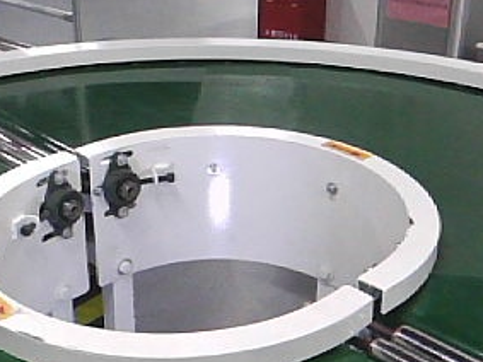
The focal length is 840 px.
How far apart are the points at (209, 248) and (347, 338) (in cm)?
57.4
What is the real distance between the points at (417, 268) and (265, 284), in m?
1.581
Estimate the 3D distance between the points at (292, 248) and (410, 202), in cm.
29.9
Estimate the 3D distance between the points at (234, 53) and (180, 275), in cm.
82.0
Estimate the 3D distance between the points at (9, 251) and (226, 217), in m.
0.383
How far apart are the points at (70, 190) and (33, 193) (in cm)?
6.3
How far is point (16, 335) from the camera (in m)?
0.853
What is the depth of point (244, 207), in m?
1.384
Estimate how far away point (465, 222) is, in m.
1.150
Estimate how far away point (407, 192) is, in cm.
114.2
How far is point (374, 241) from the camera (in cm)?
122.6
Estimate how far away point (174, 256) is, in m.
1.411
